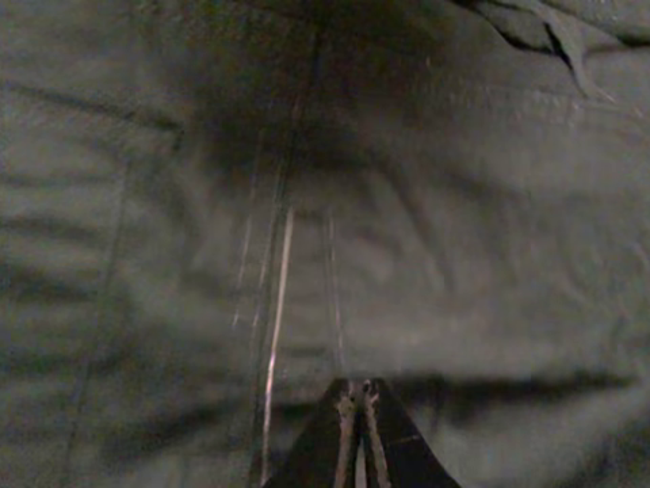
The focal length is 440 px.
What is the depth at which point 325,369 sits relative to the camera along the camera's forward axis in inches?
7.44

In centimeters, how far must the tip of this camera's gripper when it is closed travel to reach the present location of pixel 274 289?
9.4

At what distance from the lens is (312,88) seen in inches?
7.11

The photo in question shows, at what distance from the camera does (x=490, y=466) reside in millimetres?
208

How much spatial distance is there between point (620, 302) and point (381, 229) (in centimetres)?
13.5

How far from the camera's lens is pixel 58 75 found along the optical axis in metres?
0.165

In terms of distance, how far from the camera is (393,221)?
192 millimetres

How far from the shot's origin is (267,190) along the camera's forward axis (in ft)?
0.596

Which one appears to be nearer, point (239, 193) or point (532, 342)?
point (239, 193)

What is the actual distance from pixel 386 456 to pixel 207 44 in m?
0.162

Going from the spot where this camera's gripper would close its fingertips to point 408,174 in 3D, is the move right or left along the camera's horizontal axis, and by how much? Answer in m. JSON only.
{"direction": "right", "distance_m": 0.030}

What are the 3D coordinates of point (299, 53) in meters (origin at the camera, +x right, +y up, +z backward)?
(-0.010, 0.076, -0.178)

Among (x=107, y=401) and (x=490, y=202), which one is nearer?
(x=107, y=401)

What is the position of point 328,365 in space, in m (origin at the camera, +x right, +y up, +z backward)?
(0.002, -0.052, -0.189)

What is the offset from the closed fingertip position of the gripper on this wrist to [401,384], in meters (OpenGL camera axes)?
(0.028, -0.029, -0.101)

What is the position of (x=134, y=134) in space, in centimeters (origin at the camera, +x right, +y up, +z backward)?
(-7.1, 4.1, -17.0)

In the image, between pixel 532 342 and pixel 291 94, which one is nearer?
pixel 291 94

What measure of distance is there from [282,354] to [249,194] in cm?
6.7

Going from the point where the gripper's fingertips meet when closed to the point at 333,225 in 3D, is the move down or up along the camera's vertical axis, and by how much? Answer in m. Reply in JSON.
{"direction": "up", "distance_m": 0.042}

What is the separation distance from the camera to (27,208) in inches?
6.65

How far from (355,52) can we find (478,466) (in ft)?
0.654

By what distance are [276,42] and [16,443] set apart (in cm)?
18.5

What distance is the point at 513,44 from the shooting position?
0.198 m

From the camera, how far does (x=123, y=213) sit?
17.3cm

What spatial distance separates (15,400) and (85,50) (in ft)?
0.437
